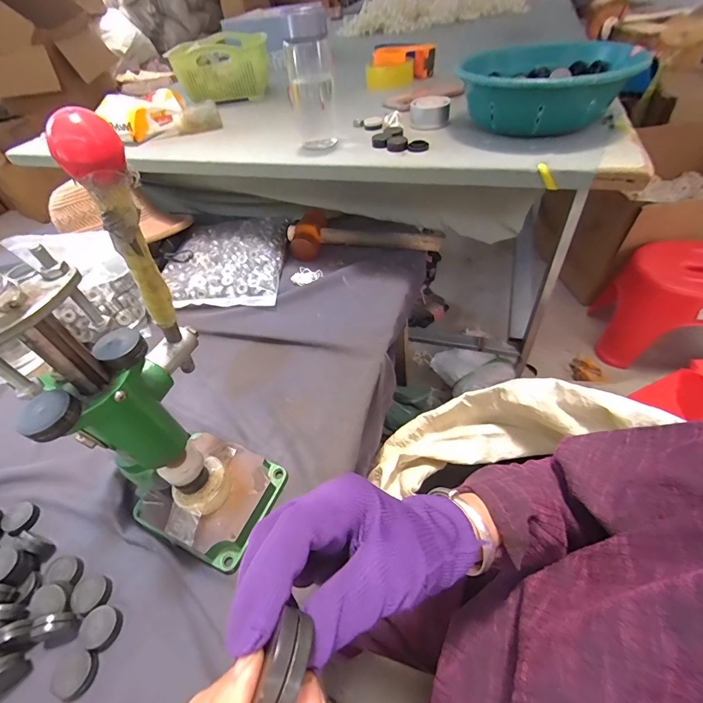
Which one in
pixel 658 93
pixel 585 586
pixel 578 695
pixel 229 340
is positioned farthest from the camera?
pixel 658 93

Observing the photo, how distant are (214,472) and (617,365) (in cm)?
116.6

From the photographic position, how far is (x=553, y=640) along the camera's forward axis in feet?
0.738

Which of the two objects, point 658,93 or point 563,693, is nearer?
point 563,693

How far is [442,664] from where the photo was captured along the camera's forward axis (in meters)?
0.335

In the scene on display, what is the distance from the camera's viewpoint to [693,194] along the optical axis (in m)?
1.324

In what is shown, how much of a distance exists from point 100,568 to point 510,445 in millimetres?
616

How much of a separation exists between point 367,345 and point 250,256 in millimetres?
310

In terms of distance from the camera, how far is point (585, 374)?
105.3 cm

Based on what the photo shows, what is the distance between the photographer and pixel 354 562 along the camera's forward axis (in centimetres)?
17.3

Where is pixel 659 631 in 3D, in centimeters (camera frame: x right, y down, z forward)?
(16.6, 15.1, 19.5)

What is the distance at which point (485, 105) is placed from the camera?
55.3 cm

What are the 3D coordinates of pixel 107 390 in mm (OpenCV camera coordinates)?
(-172, 27, 253)

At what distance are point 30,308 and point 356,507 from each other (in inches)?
8.21

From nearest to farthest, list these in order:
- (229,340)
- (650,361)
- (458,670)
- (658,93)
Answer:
(458,670) < (229,340) < (650,361) < (658,93)

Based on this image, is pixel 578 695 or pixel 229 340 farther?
pixel 229 340

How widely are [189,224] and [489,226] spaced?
63.1 cm

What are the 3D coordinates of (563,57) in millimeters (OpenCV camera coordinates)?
(366, -507, 622)

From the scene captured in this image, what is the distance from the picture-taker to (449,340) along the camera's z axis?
996mm

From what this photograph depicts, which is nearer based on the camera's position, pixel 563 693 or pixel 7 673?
pixel 563 693

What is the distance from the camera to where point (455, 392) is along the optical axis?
102.8 centimetres

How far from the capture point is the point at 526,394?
60.3 centimetres

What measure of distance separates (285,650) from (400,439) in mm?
535
